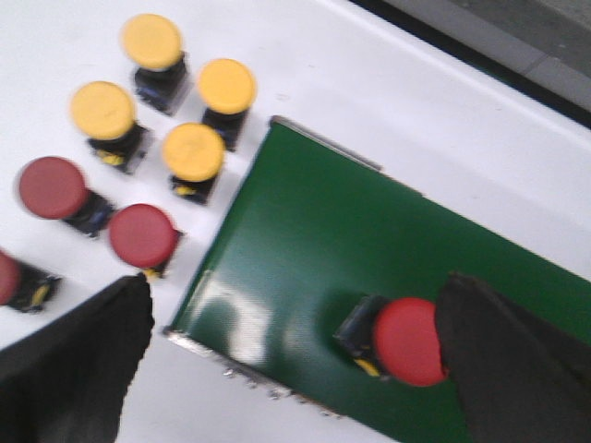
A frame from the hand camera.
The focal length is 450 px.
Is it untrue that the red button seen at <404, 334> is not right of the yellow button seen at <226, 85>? yes
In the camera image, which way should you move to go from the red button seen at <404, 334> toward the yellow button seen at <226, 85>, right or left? left
